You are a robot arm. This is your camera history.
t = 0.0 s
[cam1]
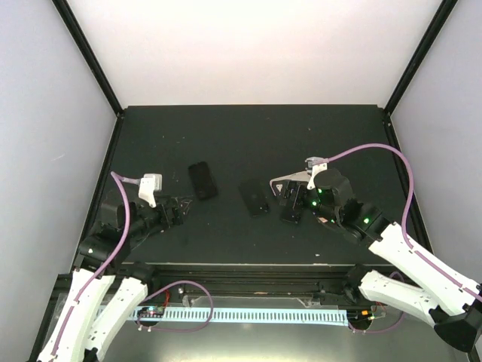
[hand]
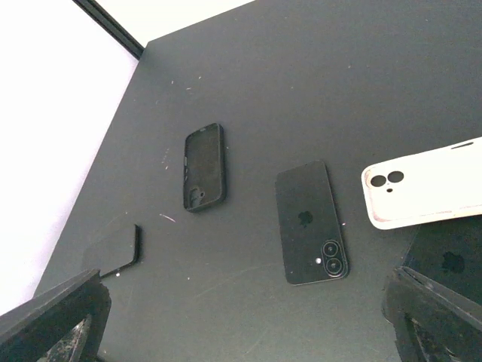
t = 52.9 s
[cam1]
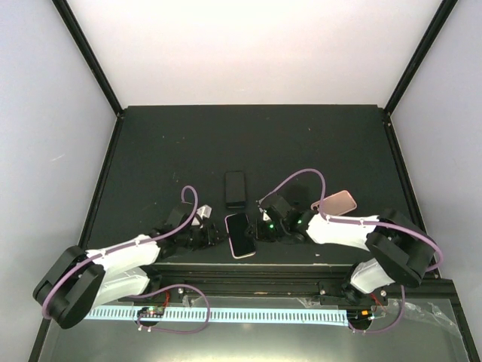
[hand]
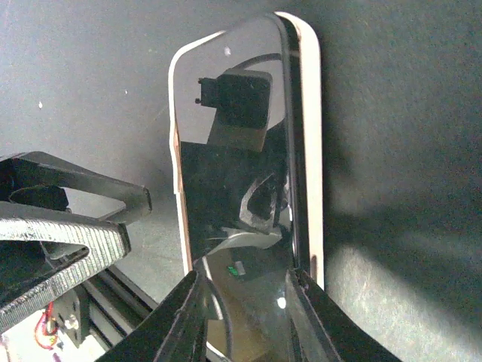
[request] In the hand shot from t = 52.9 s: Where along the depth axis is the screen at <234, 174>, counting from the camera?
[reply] 12 centimetres
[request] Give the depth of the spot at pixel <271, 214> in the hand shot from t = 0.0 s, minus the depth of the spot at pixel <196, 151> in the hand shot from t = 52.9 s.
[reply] 25 centimetres
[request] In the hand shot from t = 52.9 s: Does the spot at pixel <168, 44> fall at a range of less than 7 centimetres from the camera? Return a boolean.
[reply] False
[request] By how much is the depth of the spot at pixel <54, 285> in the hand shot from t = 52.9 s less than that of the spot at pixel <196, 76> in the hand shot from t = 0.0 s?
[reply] 49 centimetres
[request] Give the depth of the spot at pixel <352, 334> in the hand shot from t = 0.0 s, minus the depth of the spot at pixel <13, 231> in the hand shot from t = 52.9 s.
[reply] 16 centimetres
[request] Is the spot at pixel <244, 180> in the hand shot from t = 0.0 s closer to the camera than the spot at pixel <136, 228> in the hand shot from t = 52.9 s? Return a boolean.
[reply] False
